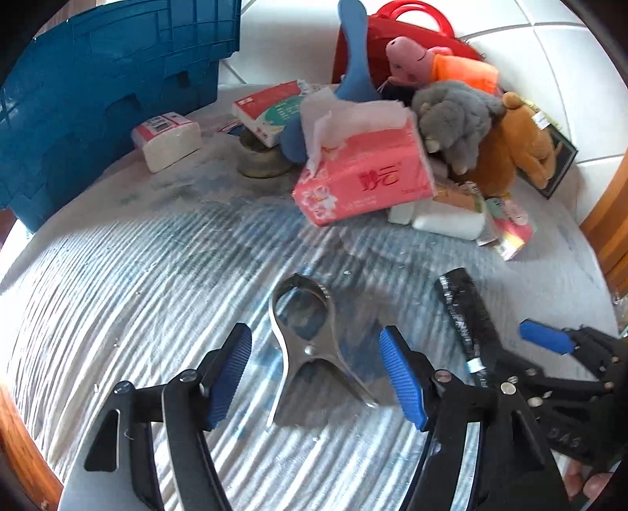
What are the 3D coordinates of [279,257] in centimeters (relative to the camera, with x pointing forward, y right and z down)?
(20.3, -2.9, -0.7)

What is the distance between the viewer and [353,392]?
14.4 cm

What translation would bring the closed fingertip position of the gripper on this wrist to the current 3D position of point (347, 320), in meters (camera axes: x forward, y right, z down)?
(0.044, 0.025, 0.007)

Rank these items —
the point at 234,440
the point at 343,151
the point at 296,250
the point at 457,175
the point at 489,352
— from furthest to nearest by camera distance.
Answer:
the point at 457,175 → the point at 296,250 → the point at 343,151 → the point at 489,352 → the point at 234,440

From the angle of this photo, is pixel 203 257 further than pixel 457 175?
No

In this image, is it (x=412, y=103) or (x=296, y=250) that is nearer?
(x=296, y=250)

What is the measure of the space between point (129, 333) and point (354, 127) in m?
0.255

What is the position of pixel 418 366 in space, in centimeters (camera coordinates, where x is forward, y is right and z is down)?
(8.4, 4.2, 4.1)

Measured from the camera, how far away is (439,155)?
239 mm

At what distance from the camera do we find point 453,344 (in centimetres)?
16.7

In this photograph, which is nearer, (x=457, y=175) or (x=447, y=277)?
(x=447, y=277)

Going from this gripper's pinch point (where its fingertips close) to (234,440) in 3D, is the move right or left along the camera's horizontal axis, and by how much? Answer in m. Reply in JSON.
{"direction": "left", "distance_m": 0.050}

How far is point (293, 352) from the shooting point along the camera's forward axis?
14.8 cm

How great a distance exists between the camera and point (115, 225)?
0.211m

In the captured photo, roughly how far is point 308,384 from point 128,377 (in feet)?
0.456

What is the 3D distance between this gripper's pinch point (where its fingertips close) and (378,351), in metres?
0.064

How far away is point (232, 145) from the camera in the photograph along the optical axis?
0.310 meters

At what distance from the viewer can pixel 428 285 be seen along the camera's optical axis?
7.80 inches

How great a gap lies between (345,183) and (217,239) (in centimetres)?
12.4

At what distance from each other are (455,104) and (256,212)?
9.82 inches

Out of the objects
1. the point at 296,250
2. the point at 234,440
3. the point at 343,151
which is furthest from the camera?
the point at 296,250

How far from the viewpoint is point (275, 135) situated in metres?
0.218

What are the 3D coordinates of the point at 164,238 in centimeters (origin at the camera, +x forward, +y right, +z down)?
(20.5, -14.7, -2.7)

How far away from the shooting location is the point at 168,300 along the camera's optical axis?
0.170 meters

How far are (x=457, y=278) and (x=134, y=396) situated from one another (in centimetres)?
23.2

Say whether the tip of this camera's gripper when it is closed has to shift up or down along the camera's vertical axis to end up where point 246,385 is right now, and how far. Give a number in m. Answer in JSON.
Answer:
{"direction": "down", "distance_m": 0.045}

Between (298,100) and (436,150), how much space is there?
17.0cm
